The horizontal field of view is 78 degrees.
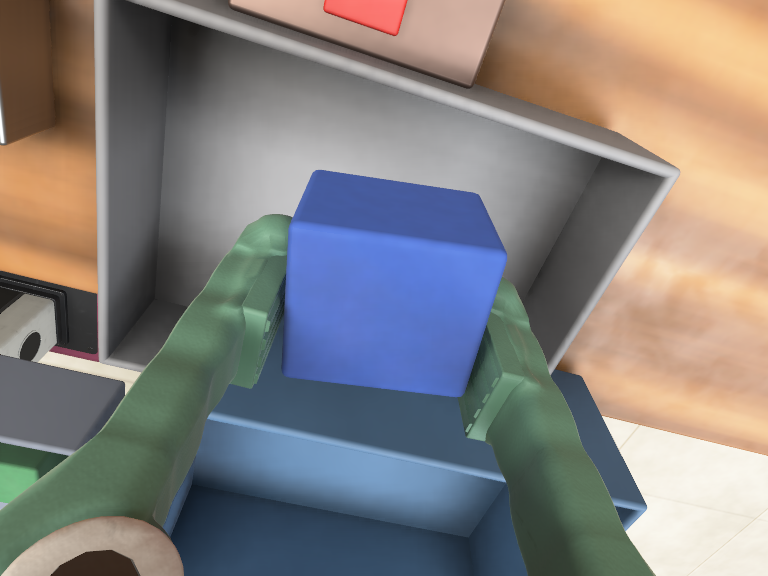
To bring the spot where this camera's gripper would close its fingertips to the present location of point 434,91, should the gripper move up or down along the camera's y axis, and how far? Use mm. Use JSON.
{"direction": "up", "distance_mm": 59}

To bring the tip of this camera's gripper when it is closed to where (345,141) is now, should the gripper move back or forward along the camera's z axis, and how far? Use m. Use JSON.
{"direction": "forward", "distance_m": 0.056}

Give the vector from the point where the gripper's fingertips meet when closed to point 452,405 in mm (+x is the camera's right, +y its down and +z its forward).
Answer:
(31, 50, 72)

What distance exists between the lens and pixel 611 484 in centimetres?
19.7

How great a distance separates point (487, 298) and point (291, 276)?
4.1 cm

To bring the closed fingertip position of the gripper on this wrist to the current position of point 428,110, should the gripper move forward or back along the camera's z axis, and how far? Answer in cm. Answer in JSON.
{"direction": "forward", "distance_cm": 5.0}

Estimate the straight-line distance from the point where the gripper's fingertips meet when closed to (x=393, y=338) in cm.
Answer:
3.3

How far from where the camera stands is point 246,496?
311 mm

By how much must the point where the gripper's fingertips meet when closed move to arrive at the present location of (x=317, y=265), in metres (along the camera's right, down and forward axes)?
(-0.012, -0.006, -0.041)

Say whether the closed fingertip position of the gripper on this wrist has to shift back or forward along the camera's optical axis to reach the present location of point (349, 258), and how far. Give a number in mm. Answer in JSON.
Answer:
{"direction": "back", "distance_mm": 42}

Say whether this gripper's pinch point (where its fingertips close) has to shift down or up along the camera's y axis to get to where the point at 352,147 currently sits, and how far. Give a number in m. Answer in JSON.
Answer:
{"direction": "up", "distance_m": 0.058}

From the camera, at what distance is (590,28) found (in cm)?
17.8

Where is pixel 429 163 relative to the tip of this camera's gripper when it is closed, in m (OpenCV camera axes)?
(0.020, -0.053, 0.060)

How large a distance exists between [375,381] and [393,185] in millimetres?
48

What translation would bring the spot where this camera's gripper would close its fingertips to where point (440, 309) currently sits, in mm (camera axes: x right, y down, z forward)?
(13, 3, -36)

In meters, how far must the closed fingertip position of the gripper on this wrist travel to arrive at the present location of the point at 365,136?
0.083

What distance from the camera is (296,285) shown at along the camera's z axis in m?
0.097

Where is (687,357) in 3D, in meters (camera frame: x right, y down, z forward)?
(0.166, 0.038, 0.260)

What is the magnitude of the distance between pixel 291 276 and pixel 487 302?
4.1 centimetres

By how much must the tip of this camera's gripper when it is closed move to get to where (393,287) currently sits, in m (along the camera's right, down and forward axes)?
(0.003, -0.001, -0.038)
